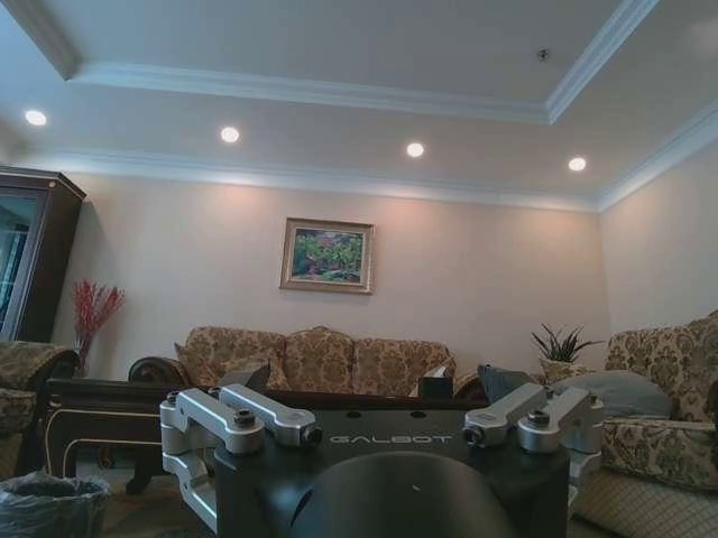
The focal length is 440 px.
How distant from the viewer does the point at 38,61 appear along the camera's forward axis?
2.749 metres

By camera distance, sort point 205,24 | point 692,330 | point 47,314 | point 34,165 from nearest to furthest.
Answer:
point 692,330 → point 205,24 → point 47,314 → point 34,165

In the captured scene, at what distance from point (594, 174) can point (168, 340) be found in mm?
3810

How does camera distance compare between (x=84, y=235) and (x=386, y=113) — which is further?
(x=84, y=235)

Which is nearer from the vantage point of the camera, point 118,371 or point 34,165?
point 118,371

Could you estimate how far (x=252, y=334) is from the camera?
10.635 feet

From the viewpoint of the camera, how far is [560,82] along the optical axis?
9.435ft

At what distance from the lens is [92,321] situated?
3.286m

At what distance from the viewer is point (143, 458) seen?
1991mm

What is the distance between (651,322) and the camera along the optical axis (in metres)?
3.306

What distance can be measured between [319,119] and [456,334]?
202.0 cm

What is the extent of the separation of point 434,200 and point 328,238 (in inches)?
40.83

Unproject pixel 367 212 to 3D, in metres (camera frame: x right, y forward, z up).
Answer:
(0.120, 3.873, 0.528)

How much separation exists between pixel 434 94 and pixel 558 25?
2.826 ft

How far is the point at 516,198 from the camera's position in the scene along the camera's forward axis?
4.039 meters

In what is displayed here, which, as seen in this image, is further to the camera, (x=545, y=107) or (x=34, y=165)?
(x=34, y=165)

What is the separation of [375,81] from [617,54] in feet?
4.746

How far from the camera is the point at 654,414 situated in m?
1.922

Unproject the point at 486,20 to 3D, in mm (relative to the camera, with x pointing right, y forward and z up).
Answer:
(741, 2429, 1410)

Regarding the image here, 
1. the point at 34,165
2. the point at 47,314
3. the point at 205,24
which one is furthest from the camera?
the point at 34,165

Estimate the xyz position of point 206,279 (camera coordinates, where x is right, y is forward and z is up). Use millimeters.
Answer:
(-1202, 3587, -61)

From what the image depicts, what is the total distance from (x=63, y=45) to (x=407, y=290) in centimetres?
296.2

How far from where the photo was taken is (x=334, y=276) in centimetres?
368.4
